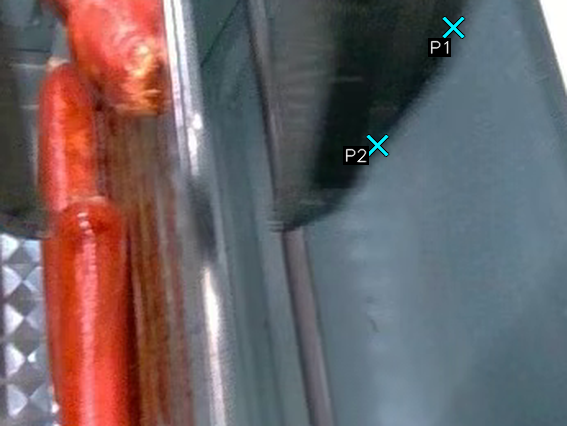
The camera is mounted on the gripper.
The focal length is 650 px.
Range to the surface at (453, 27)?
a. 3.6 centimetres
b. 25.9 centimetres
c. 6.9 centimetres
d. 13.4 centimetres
c
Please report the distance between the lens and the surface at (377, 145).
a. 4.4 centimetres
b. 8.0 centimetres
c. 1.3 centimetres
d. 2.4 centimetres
b
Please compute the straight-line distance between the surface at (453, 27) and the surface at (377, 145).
1.6 centimetres
